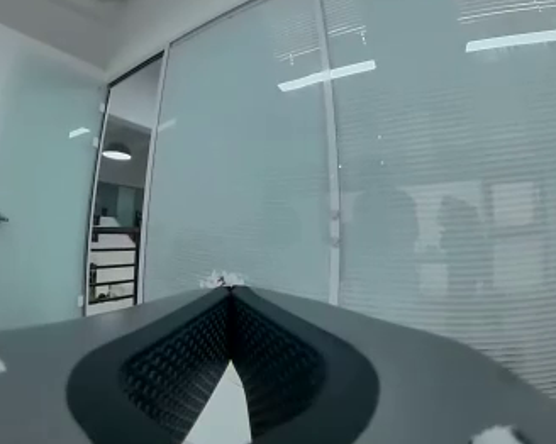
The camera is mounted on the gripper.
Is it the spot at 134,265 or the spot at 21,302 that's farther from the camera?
spot at 134,265
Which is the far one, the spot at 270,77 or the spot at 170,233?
spot at 170,233
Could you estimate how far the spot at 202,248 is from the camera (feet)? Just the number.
4.0
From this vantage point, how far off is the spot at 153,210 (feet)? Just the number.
4.6
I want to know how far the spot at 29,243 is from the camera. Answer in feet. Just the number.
4.7
